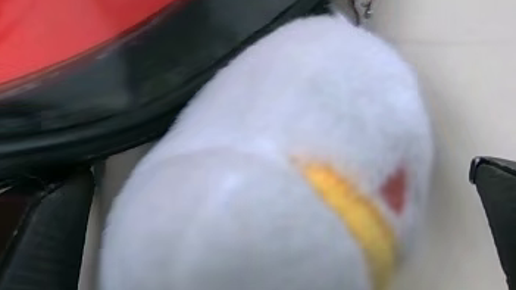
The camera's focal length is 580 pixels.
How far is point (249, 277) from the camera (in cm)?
7.3
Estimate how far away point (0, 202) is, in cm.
7.5
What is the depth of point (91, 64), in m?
0.104
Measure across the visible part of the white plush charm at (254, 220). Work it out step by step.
Real span ~ 3.9 cm
Edges: (141, 161), (385, 288)
Apparent span = sqrt((385 - 141)**2 + (288 - 161)**2) = 275 px
